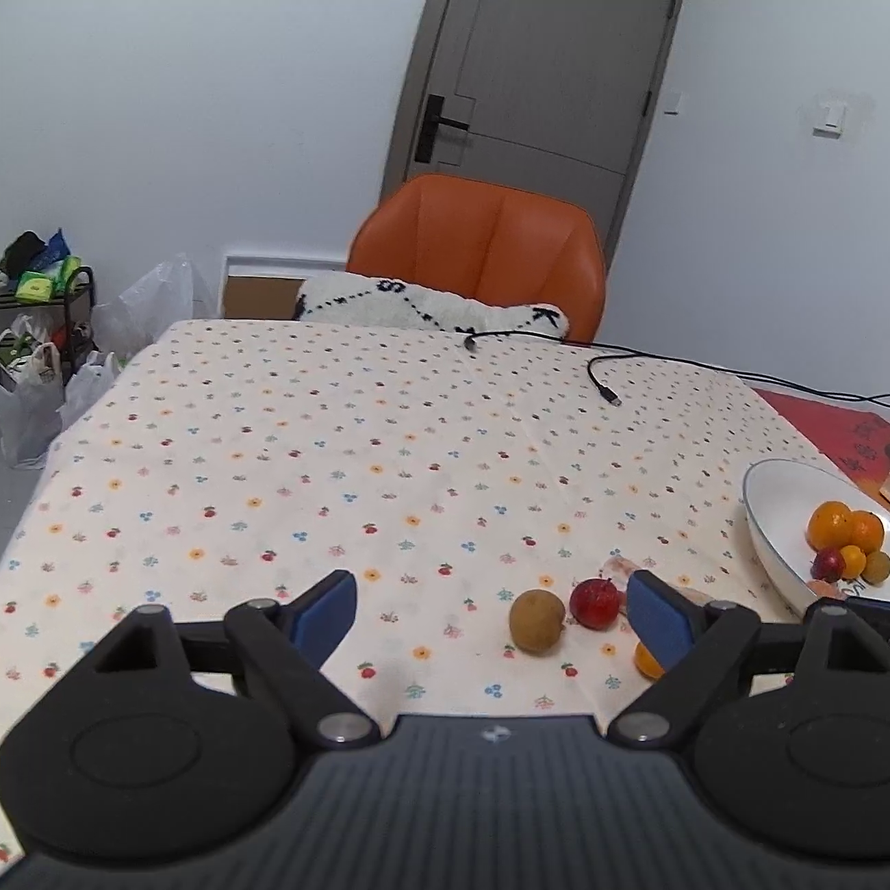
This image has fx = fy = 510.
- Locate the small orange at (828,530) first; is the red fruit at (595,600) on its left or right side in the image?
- left
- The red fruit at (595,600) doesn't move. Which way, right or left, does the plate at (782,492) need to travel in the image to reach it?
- left
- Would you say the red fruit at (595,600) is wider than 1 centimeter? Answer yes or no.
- yes
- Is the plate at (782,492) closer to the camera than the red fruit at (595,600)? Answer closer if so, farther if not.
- farther
